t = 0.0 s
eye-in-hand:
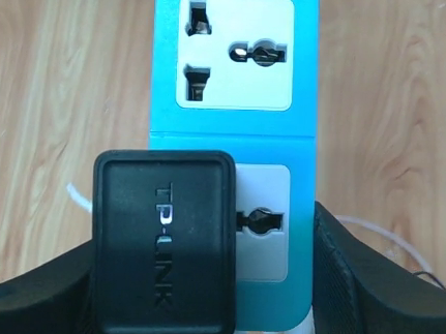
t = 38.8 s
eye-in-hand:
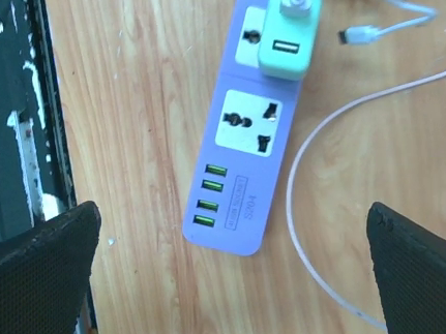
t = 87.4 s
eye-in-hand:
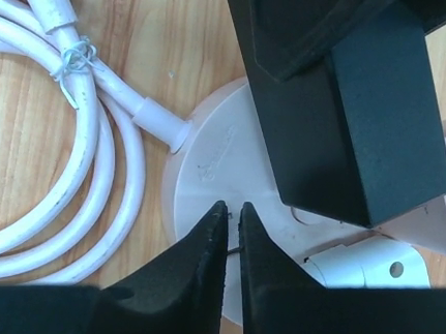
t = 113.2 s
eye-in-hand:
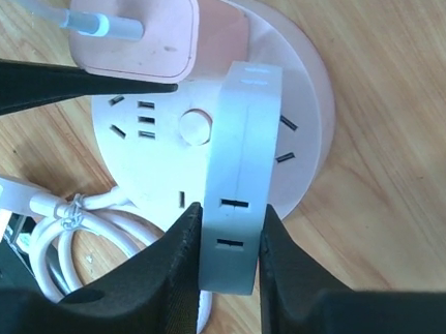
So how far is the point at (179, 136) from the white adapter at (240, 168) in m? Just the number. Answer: 0.077
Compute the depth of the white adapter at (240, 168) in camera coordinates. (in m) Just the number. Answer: 0.110
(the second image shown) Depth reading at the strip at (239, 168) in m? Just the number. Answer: 0.263
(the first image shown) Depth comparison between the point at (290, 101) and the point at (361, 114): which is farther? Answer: point at (361, 114)
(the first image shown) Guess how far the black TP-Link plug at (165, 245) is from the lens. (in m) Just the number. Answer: 0.090
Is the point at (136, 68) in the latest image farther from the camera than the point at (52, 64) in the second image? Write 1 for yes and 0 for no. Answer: 0
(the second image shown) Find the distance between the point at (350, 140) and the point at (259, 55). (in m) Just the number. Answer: 0.104
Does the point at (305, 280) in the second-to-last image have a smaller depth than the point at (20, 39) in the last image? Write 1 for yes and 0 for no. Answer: 1
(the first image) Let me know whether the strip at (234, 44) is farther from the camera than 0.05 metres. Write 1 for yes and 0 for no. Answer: 1
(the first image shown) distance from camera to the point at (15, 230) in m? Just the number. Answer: 0.349
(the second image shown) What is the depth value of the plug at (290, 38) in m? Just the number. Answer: 0.210
